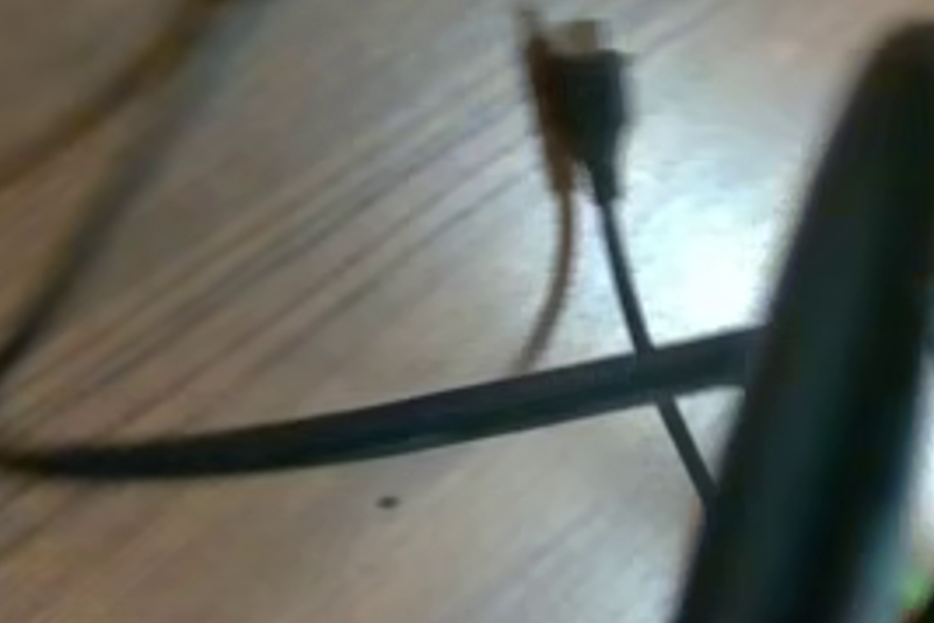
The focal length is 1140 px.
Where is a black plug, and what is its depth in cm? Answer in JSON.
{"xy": [578, 68], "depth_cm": 32.3}
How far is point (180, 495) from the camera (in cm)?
28.5
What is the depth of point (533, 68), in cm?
31.6
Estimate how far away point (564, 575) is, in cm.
36.5
